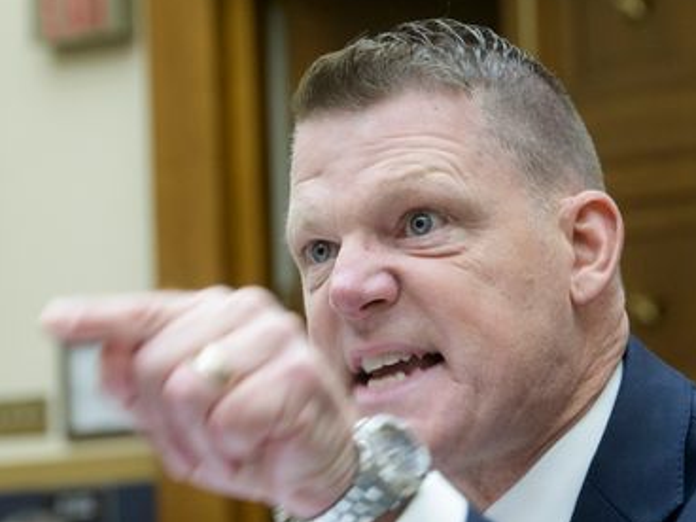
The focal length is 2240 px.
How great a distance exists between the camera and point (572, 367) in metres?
2.32

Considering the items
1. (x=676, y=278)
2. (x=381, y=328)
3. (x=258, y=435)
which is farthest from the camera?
(x=676, y=278)

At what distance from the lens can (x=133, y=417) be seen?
4.81 ft

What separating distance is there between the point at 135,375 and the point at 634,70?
17.7 feet

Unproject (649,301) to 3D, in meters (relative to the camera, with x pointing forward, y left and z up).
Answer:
(6.60, -0.89, -0.12)

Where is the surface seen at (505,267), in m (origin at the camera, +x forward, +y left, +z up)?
(2.23, -0.16, -0.01)

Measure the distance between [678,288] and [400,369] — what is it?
449 centimetres

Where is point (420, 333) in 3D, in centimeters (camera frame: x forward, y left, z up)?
(215, -7, -7)

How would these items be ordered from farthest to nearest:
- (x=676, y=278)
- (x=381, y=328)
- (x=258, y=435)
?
(x=676, y=278) > (x=381, y=328) > (x=258, y=435)

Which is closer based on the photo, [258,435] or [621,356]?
[258,435]

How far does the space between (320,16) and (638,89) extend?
115 centimetres

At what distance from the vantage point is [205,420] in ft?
4.64

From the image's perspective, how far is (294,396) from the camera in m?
1.44

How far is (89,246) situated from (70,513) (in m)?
0.89

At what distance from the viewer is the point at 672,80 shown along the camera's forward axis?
664 cm

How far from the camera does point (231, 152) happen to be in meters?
7.31

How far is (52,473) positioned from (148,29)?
1.49 metres

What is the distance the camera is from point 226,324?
1427mm

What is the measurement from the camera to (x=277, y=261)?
7266mm

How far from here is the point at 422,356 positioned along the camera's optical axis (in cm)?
217

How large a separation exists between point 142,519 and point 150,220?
3.22 feet

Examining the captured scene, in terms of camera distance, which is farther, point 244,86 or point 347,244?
point 244,86
